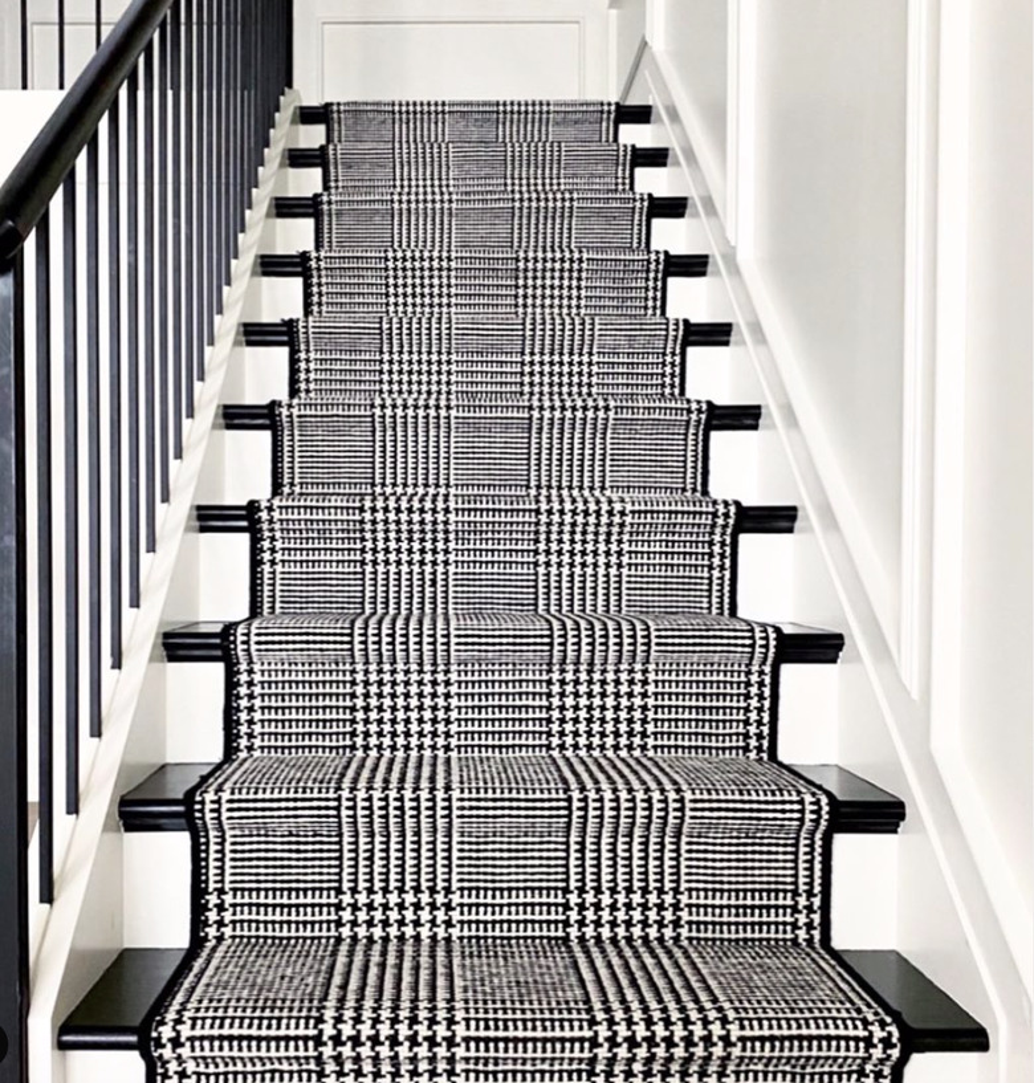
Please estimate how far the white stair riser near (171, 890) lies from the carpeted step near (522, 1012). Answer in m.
approx. 0.50 meters
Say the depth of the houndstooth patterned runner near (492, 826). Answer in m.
approx. 2.52 meters
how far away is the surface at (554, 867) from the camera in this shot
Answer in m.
approx. 2.53 meters
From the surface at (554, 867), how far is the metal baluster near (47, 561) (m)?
approx. 0.73 meters
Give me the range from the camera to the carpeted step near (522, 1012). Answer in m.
approx. 2.28 meters
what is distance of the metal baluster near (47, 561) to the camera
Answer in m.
approx. 2.32 meters
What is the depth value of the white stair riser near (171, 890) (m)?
approx. 2.52 meters
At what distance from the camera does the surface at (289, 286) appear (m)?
approx. 3.65 meters
